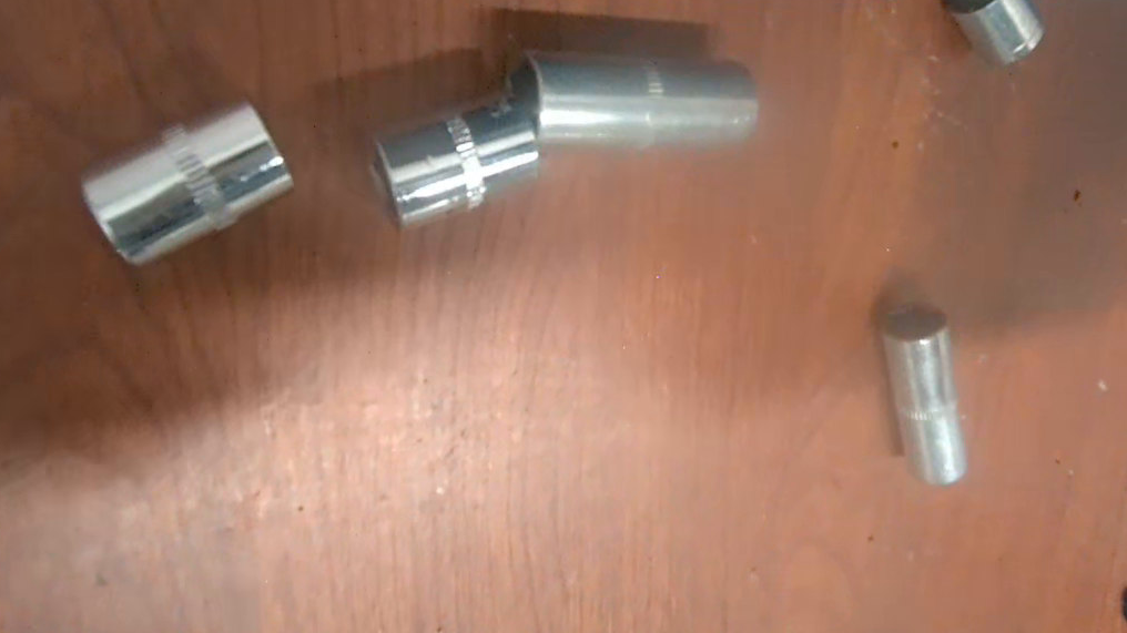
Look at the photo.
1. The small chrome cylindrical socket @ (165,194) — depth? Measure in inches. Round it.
4 in
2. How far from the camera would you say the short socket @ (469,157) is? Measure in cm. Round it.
12 cm
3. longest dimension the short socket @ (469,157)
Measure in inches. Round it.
1 in
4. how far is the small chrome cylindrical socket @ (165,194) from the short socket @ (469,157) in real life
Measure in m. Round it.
0.04 m
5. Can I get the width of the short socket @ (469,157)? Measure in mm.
14 mm
